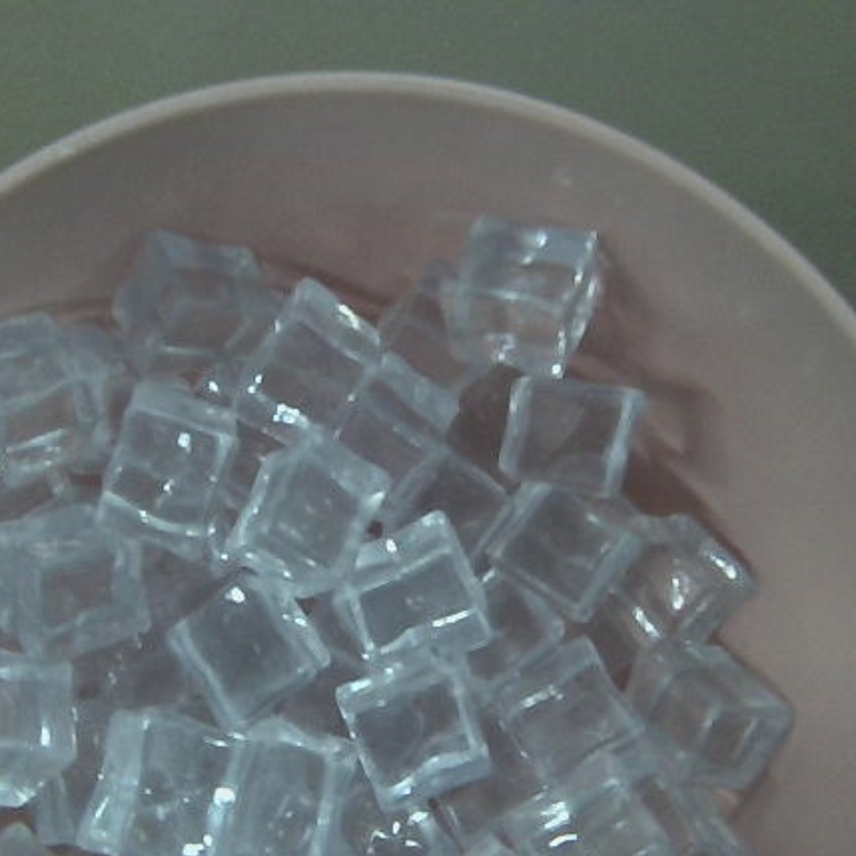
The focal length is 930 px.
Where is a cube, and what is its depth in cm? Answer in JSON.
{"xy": [248, 647], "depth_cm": 17.3}
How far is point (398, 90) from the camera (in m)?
0.153
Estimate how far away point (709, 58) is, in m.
0.262
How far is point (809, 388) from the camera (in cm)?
16.2
